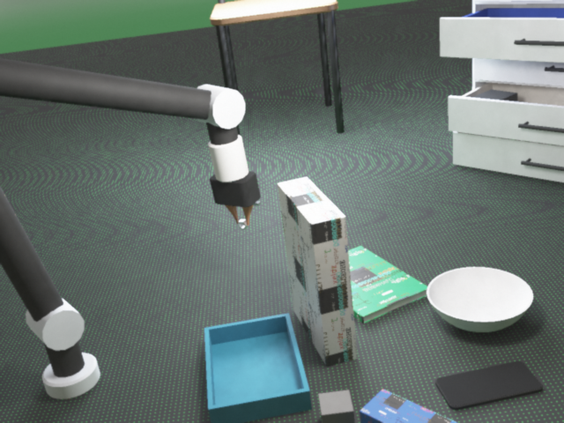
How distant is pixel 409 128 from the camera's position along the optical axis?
2.348 metres

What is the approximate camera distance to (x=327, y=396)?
1.031 m

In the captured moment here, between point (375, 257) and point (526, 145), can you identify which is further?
point (526, 145)

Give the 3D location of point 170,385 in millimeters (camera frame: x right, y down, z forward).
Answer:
(-201, 314, 1180)

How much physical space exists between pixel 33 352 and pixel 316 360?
583mm

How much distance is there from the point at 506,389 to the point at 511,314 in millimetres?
213

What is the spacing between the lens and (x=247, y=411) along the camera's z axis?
3.489 ft

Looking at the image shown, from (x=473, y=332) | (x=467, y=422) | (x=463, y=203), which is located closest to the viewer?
(x=467, y=422)

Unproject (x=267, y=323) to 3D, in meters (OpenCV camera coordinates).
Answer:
(-0.028, 0.218, 1.272)

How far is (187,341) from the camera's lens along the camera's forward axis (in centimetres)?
129.9

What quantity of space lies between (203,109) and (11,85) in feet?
1.147

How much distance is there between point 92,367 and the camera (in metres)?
1.201

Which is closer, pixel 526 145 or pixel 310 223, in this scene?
pixel 310 223

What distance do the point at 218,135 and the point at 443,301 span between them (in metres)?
0.547

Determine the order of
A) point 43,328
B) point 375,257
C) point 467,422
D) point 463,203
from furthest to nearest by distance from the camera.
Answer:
point 463,203 → point 375,257 → point 43,328 → point 467,422

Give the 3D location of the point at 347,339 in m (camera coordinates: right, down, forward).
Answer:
(0.117, 0.228, 1.164)

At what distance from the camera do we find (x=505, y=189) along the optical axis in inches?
69.84

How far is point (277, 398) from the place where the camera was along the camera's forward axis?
3.481 feet

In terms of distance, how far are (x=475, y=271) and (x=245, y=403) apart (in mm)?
550

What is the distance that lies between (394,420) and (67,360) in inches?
23.44

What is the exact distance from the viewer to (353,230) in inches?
65.30

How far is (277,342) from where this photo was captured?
1.256 meters

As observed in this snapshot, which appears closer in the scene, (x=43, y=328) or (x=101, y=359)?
(x=43, y=328)
